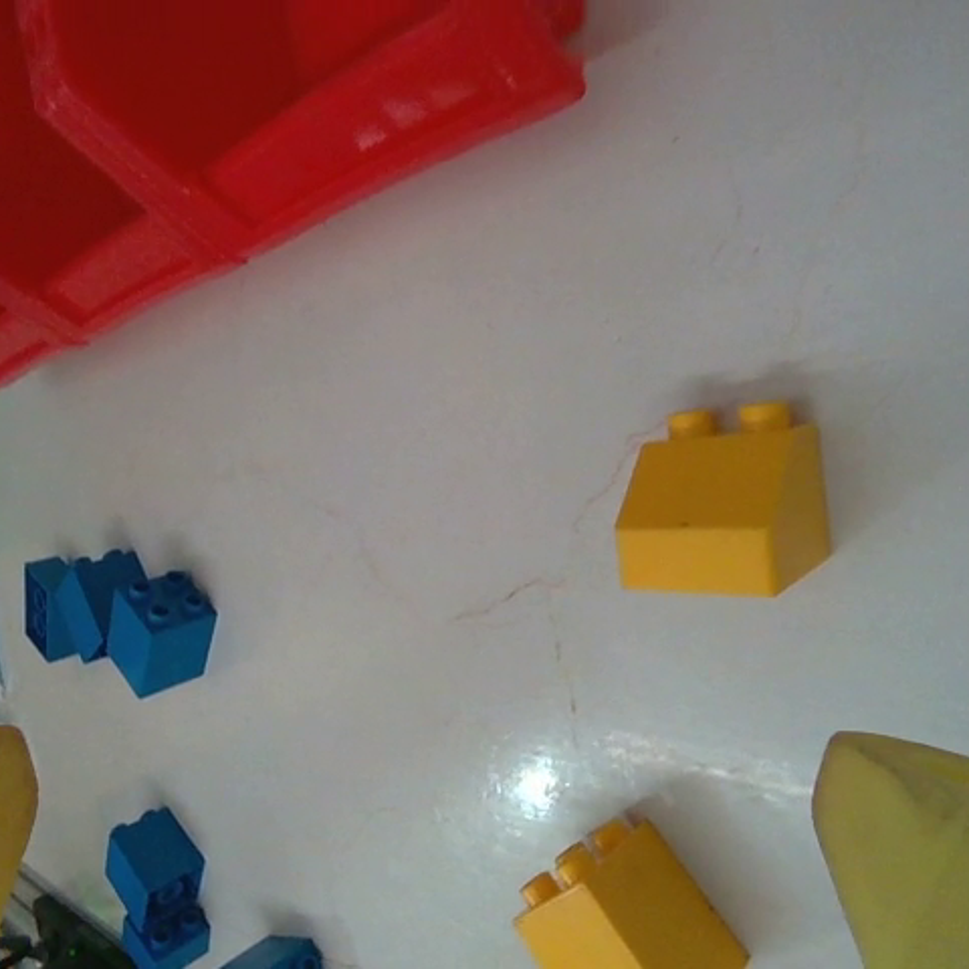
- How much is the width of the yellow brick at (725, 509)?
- 40 mm.
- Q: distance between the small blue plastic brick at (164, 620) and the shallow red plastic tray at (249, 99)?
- 200 mm.
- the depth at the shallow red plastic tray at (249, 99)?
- 234 mm.
